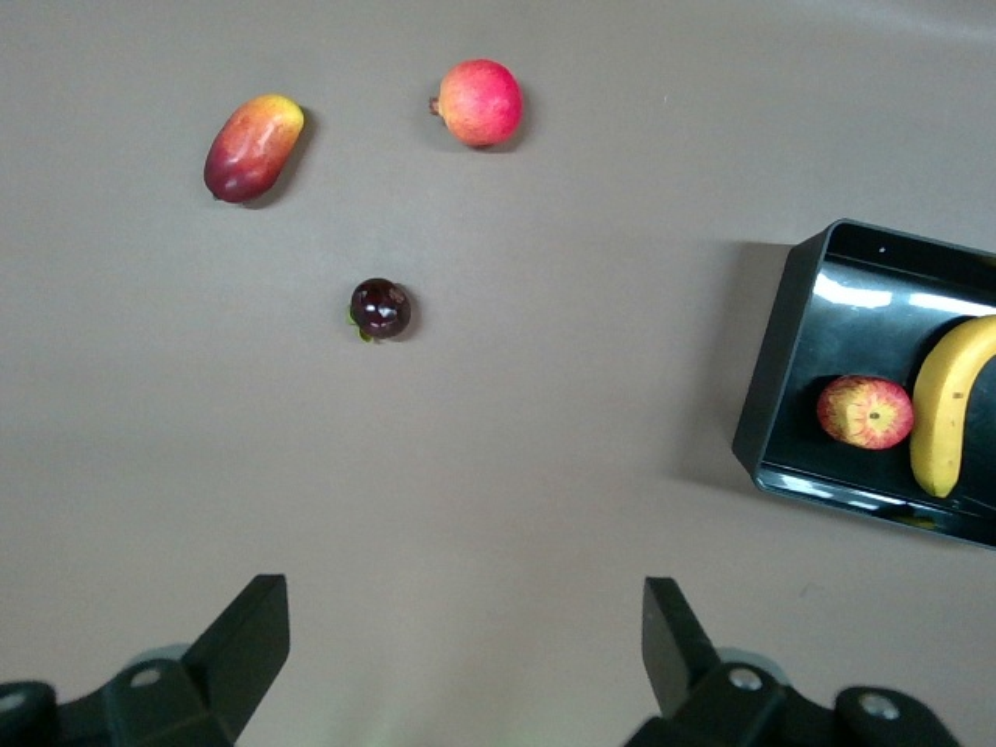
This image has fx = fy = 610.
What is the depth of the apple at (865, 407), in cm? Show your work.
True span ~ 6.6 cm
Endpoints: (865, 375), (865, 447)
Span in the image = 447 - 375 = 72 px
Distance = focal length * true span / span in the image = 610 * 6.6 / 72 = 55.9 cm
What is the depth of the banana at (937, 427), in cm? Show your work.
True span ~ 16.6 cm
Endpoints: (920, 485), (970, 320)
Span in the image = sqrt((970 - 920)**2 + (485 - 320)**2) = 172 px
Distance = focal length * true span / span in the image = 610 * 16.6 / 172 = 58.9 cm
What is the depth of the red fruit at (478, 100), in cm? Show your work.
True span ~ 7.9 cm
Endpoints: (449, 71), (512, 134)
Span in the image = sqrt((512 - 449)**2 + (134 - 71)**2) = 89 px
Distance = focal length * true span / span in the image = 610 * 7.9 / 89 = 54.1 cm
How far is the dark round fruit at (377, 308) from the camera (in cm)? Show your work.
True span ~ 5.7 cm
Endpoints: (350, 308), (410, 308)
Span in the image = 410 - 350 = 60 px
Distance = focal length * true span / span in the image = 610 * 5.7 / 60 = 58.0 cm
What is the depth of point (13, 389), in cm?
68.5
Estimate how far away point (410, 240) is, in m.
0.630
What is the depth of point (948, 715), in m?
0.637
